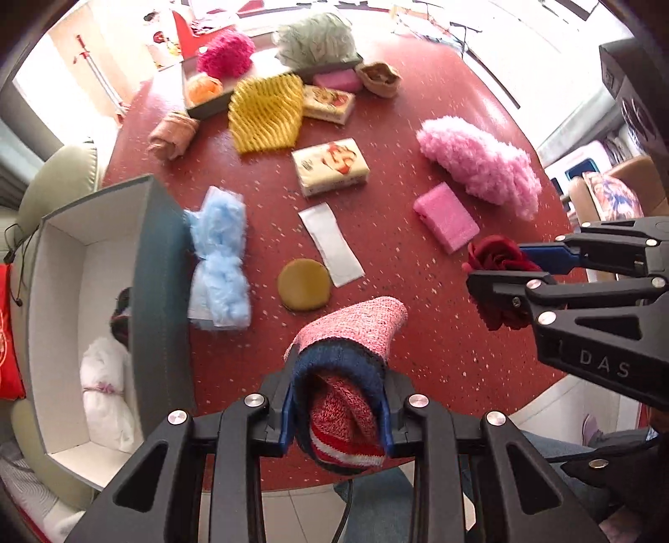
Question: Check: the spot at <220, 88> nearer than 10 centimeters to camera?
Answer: No

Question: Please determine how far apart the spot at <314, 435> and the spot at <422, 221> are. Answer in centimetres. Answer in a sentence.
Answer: The spot at <314, 435> and the spot at <422, 221> sit about 25.3 centimeters from each other.

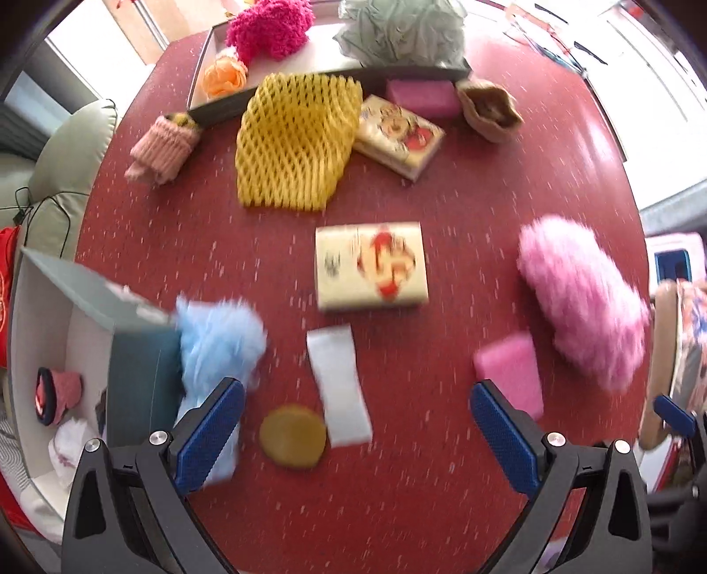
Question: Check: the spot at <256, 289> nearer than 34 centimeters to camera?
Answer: Yes

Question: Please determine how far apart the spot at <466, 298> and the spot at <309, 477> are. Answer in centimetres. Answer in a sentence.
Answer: The spot at <466, 298> and the spot at <309, 477> sit about 19.0 centimeters from each other.

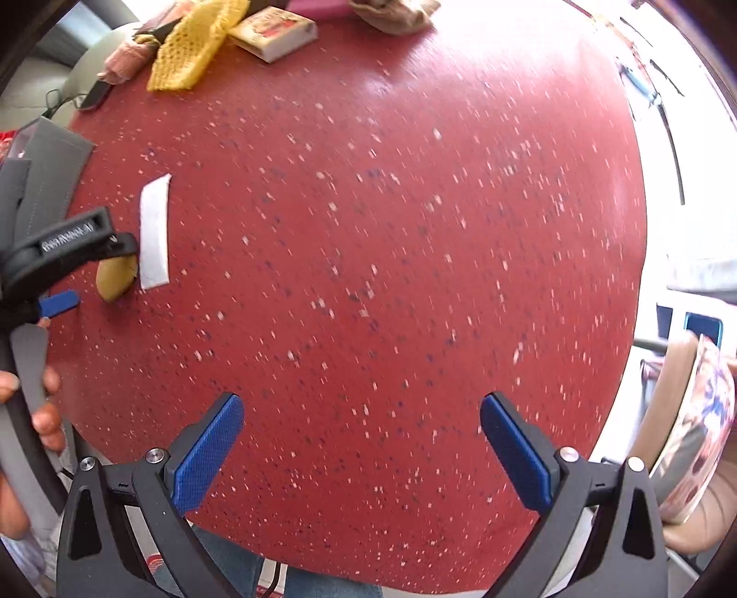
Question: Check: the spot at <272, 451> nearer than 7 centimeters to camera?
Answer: No

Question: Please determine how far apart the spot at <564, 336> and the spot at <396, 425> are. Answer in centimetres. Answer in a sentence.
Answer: The spot at <564, 336> and the spot at <396, 425> sit about 13.8 centimeters from each other.

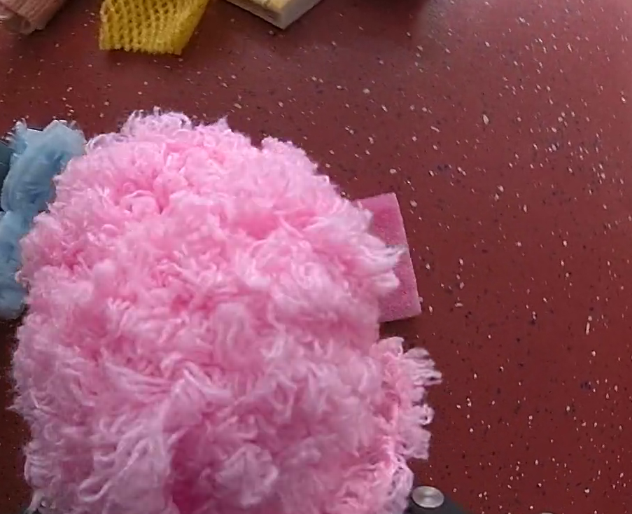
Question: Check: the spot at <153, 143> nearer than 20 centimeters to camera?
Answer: Yes

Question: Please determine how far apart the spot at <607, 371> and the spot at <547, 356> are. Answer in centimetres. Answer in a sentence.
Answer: The spot at <607, 371> and the spot at <547, 356> sit about 5.6 centimeters from each other.

